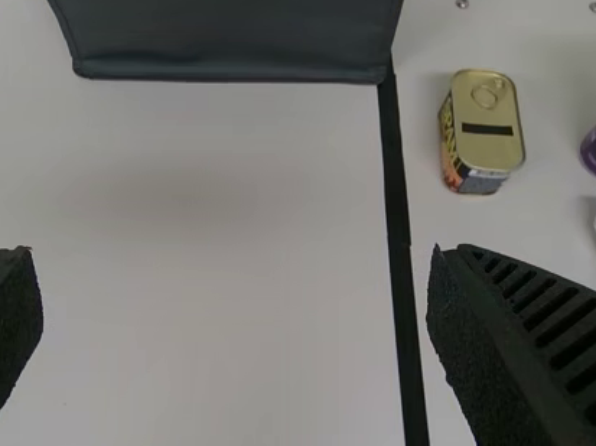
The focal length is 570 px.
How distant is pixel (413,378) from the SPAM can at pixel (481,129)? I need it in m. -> about 0.210 meters
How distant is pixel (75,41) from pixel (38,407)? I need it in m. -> about 0.309 meters
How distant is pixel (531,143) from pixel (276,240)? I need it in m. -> about 0.255 meters
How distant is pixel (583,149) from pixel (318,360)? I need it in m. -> about 0.307 meters
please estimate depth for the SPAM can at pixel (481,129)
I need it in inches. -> about 18.6 inches
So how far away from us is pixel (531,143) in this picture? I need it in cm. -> about 52.7 centimeters
